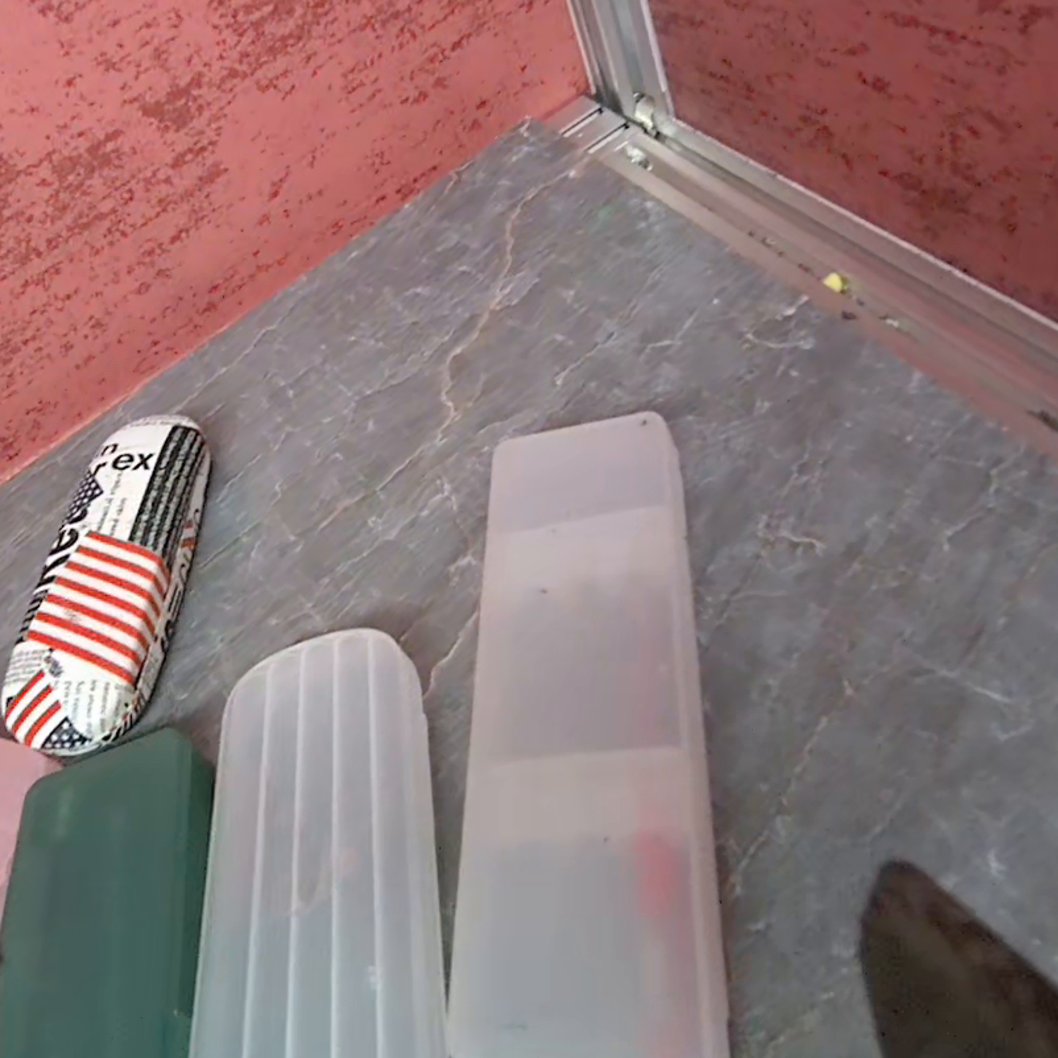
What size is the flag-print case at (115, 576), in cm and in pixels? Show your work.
Actual size ≈ 15.6 cm
Opposite edges: (53, 758), (170, 416)
Size in the image = √((170 − 53)² + (758 − 416)²) = 361 px
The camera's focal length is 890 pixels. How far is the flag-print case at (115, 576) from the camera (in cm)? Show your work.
Depth = focal length × actual size ÷ size in the image = 890 × 15.6 ÷ 361 = 38.5 cm
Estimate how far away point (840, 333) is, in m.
0.345
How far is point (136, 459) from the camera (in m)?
0.427
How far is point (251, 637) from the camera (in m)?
0.375
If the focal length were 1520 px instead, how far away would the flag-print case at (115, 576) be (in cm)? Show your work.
Depth = focal length × actual size ÷ size in the image = 1520 × 15.6 ÷ 361 = 65.7 cm
